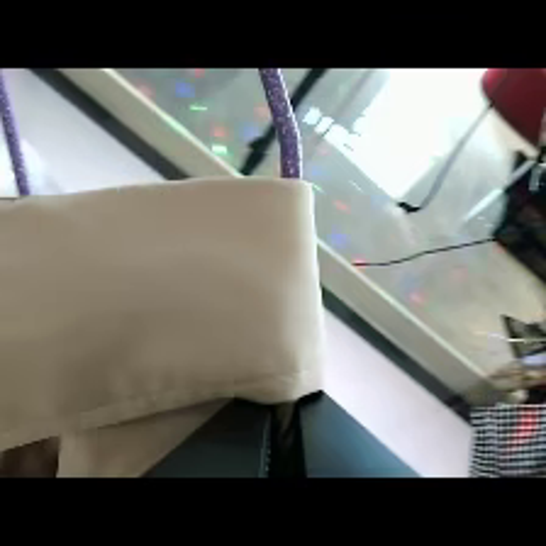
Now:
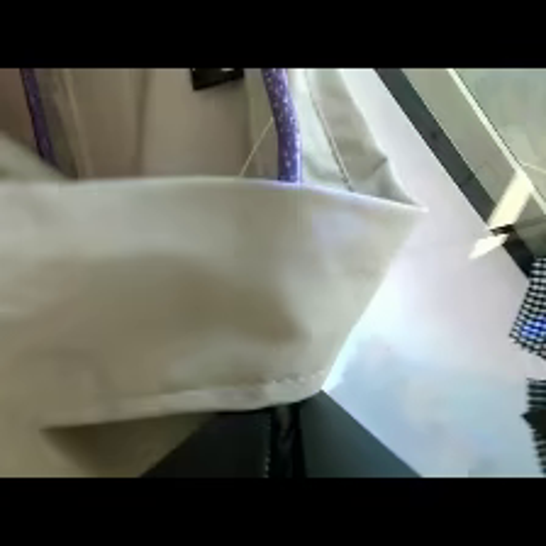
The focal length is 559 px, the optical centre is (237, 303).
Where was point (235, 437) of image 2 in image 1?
on the gripper
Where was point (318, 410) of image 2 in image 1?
on the gripper
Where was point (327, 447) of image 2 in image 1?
on the gripper
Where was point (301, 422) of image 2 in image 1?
on the gripper
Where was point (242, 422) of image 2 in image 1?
on the gripper
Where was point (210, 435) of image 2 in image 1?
on the gripper
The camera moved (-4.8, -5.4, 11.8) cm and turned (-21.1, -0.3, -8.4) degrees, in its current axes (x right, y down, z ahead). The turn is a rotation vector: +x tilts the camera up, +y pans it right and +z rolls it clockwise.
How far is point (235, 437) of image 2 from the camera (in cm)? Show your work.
Same point in image 1: it moves with the camera, so can't triangulate
Depth by eye ≈ 11.9 cm
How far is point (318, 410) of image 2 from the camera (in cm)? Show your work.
Same point in image 1: it moves with the camera, so can't triangulate
Depth by eye ≈ 13.5 cm
